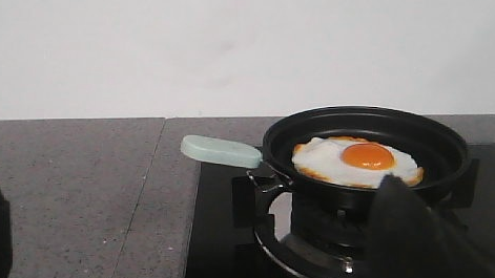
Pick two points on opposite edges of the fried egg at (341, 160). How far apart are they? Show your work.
Actual size ~ 10.7 cm
Edges: (293, 155), (422, 169)
Apparent size = sqrt((422 - 293)**2 + (169 - 155)**2) = 130 px
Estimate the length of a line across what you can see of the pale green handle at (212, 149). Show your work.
Actual size ~ 6.4 cm
Edges: (181, 145), (261, 157)
Apparent size = sqrt((261 - 181)**2 + (157 - 145)**2) = 81 px
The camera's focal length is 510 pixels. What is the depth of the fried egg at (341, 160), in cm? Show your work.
Distance from the camera = focal length * actual size / apparent size = 510 * 10.7 / 130 = 42.0 cm
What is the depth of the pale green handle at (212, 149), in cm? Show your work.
Distance from the camera = focal length * actual size / apparent size = 510 * 6.4 / 81 = 40.3 cm
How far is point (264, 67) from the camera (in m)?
0.706
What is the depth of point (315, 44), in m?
0.687
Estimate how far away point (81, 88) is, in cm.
73.4
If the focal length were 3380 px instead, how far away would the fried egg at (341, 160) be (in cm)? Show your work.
Distance from the camera = focal length * actual size / apparent size = 3380 * 10.7 / 130 = 278.2 cm
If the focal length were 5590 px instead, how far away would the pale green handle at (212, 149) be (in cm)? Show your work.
Distance from the camera = focal length * actual size / apparent size = 5590 * 6.4 / 81 = 441.7 cm
